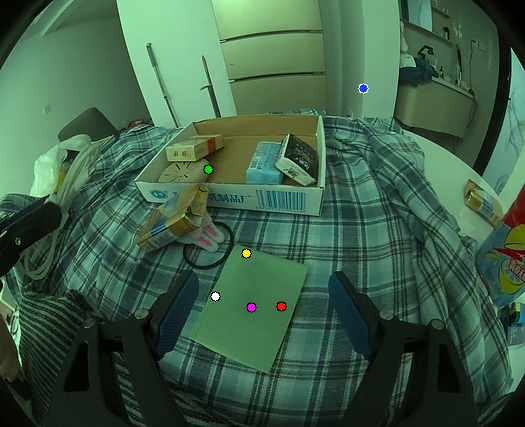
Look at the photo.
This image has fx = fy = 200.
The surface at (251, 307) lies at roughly 15.0 cm from the camera.
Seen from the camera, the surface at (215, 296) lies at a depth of 15.8 cm.
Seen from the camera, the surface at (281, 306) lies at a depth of 14.9 cm.
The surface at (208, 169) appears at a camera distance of 27.1 cm.
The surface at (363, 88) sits 91.0 cm from the camera.
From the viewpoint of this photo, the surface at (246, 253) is 17.9 cm away.
